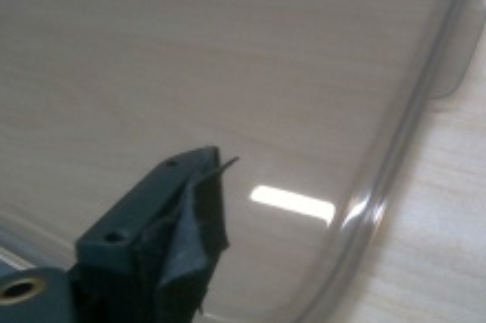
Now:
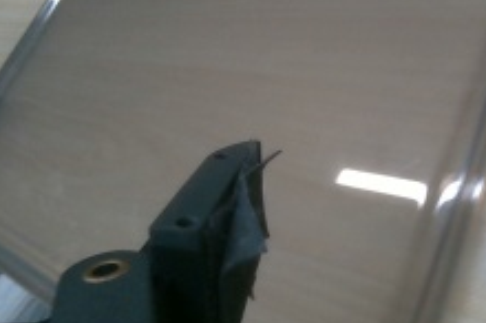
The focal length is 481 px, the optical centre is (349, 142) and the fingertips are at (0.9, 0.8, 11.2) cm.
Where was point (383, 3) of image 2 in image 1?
[332, 2]
